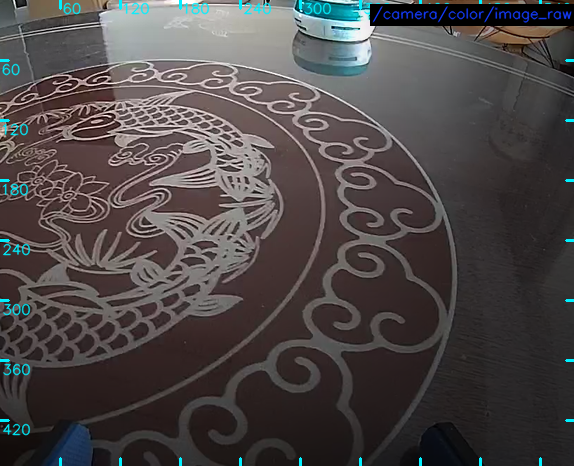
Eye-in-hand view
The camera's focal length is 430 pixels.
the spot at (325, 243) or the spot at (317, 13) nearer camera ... the spot at (325, 243)
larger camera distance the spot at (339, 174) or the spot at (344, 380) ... the spot at (339, 174)
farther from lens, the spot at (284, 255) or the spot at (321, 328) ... the spot at (284, 255)
